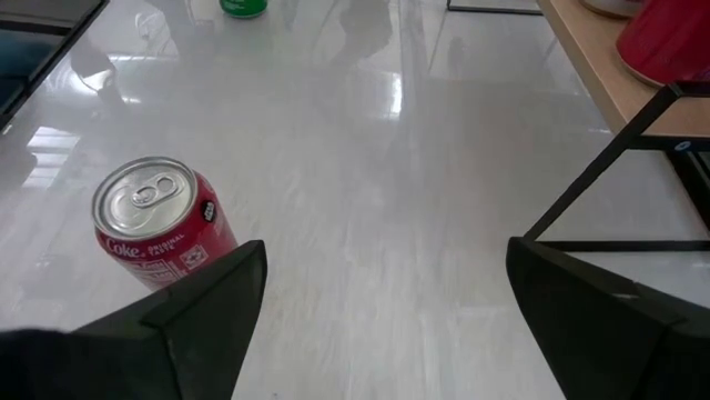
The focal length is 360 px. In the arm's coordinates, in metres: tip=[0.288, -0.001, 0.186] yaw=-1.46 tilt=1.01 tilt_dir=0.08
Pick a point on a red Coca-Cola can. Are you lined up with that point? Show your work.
Red Coca-Cola can: pixel (163, 232)
Spot straight below the gripper: (352, 385)
Offset right in the picture ≈ -0.105 m
Offset up in the picture ≈ 0.047 m
Picture right, in the arm's axes = (cos(yaw), sin(yaw)) = (cos(-1.46), sin(-1.46)) = (0.111, -0.994)
Picture up, in the arm's axes = (-sin(yaw), cos(yaw)) = (0.994, 0.111)
Move = offset right × picture right + offset up × picture up = -0.105 × (0.111, -0.994) + 0.047 × (0.994, 0.111) = (0.035, 0.110) m
New position = tip + move = (0.288, -0.001) + (0.035, 0.110) = (0.323, 0.109) m
Length of the move = √(0.035² + 0.110²) = 0.115 m
Lined up (within 0.02 m)? 0.115 ≥ 0.02, so no
